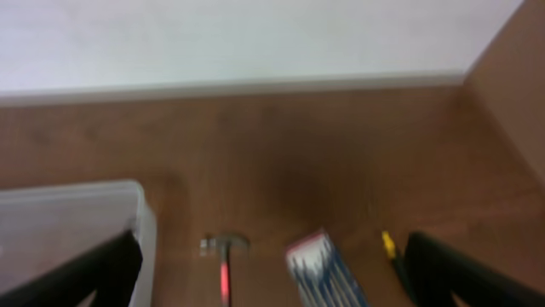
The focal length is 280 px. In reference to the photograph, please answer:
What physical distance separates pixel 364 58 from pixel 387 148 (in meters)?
0.194

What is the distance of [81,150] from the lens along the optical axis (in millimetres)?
481

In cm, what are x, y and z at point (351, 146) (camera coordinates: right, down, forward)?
(15.0, -1.1, 50.9)

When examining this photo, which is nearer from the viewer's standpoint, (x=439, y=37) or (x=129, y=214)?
(x=129, y=214)

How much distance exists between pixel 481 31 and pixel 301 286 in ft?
1.931

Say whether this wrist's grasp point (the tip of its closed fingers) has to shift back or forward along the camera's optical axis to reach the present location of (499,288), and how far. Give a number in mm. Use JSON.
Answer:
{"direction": "back", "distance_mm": 35}

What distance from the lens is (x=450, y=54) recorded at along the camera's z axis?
0.578 meters

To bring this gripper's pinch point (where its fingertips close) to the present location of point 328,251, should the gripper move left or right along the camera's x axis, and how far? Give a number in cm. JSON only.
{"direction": "right", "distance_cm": 8.5}

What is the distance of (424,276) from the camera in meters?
0.081

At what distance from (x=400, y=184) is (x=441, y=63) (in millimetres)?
319

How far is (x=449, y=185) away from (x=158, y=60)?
55.2cm

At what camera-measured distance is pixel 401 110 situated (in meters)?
0.565

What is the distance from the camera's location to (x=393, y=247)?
40.6 centimetres

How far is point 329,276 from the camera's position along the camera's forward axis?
380mm

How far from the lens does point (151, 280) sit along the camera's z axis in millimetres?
367

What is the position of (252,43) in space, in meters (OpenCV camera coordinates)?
(-0.032, -0.197, 0.497)

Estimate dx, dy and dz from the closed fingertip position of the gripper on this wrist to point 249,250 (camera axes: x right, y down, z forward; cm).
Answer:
(-2.9, 10.6, 30.2)

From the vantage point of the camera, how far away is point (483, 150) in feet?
1.689

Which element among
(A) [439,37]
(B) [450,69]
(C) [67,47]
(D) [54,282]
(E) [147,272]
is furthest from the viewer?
(B) [450,69]

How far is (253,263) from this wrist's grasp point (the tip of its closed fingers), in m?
0.317

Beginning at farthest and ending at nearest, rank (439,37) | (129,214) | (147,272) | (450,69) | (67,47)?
(450,69) → (439,37) → (67,47) → (129,214) → (147,272)

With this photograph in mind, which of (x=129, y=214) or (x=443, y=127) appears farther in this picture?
(x=443, y=127)

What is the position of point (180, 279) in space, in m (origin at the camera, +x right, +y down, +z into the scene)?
(-0.122, 0.172, 0.372)

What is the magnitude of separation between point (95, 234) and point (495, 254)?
586 millimetres

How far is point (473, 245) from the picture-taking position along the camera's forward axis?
16.26 inches

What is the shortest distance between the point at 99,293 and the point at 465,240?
0.492 metres

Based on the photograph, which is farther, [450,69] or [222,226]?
[450,69]
